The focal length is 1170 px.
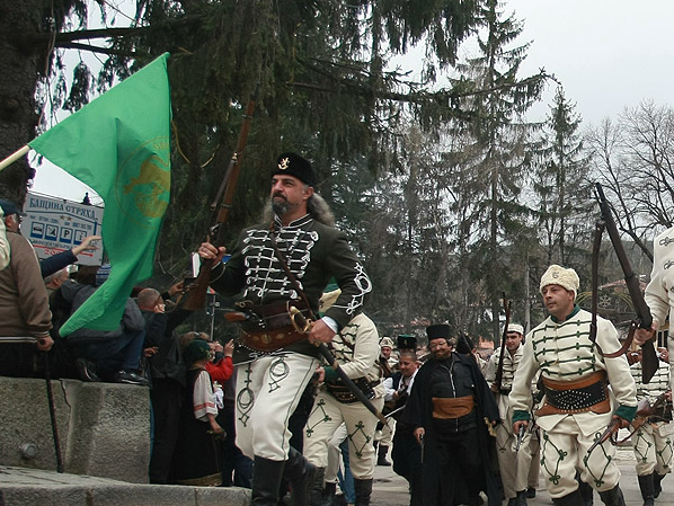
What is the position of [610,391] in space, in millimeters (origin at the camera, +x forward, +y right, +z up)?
(8018, 1870, -948)

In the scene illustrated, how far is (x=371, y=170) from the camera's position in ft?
47.3

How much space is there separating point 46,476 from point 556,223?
4439cm

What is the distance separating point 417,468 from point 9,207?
17.4 feet

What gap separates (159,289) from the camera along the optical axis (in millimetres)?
11906

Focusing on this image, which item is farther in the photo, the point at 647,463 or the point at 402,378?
the point at 402,378

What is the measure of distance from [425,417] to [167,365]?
343 cm

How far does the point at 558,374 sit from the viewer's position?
771 centimetres

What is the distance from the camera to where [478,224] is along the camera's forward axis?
45.6 m

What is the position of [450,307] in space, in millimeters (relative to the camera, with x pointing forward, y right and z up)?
(44893, 4337, -2071)

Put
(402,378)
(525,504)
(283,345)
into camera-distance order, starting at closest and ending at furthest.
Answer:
(283,345) → (525,504) → (402,378)

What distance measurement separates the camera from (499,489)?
12.1 metres

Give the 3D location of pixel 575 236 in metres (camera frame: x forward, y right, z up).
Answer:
(52.27, 10.63, 0.75)

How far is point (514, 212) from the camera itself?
45503 mm

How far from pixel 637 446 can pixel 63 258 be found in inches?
256

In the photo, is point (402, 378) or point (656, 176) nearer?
point (402, 378)

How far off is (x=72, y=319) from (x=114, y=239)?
53cm

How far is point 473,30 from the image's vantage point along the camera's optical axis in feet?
45.8

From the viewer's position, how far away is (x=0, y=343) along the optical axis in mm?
7963

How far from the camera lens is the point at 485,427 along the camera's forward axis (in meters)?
12.0

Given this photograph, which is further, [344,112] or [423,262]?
[423,262]

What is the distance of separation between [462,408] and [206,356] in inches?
125

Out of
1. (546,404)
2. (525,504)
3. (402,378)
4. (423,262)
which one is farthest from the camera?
(423,262)
